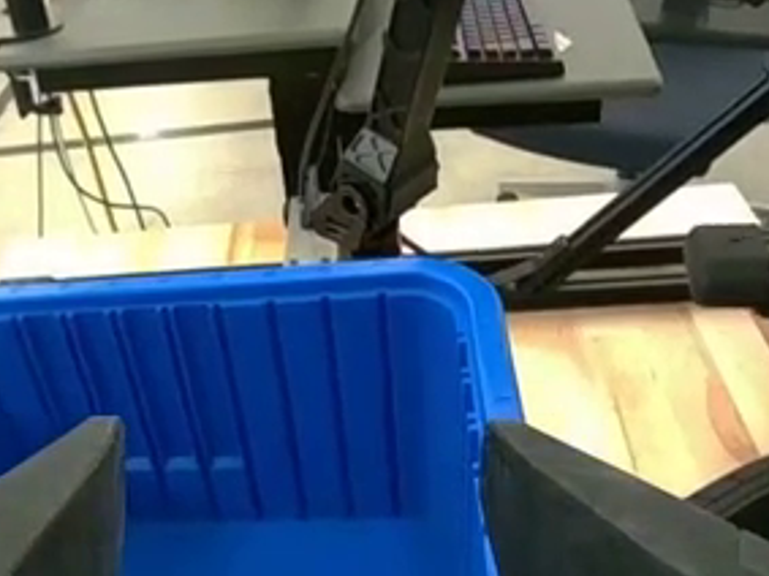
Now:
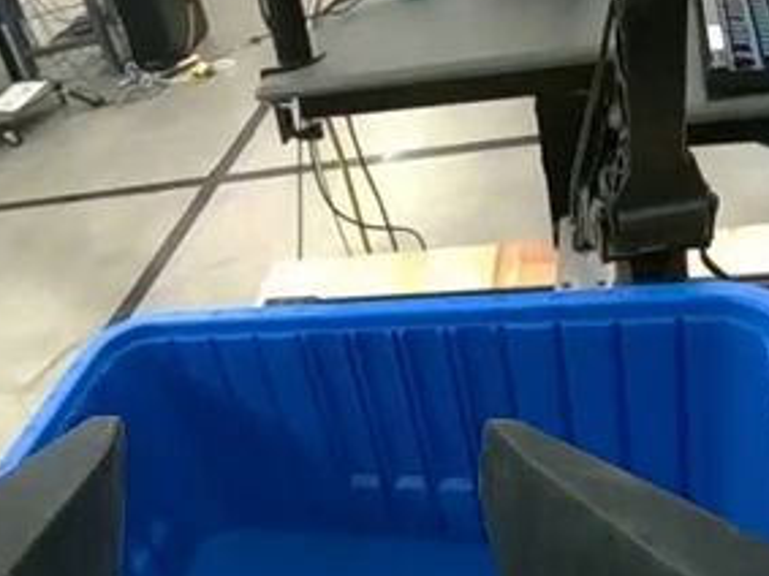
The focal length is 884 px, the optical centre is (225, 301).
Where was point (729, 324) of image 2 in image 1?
[424, 297]
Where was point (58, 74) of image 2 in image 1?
out of view
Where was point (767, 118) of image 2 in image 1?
[471, 106]
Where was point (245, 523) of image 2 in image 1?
out of view
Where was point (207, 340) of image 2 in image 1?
out of view
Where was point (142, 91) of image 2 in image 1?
out of view
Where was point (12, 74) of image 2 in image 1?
out of view
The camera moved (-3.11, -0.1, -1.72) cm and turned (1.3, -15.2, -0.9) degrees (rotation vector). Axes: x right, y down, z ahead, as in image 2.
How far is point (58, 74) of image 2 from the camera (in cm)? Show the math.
Same point in image 1: out of view, so can't triangulate
Depth by eye ~ 486.9 cm
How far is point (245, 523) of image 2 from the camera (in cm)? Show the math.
Same point in image 1: out of view, so can't triangulate
Depth by eye ~ 69.8 cm
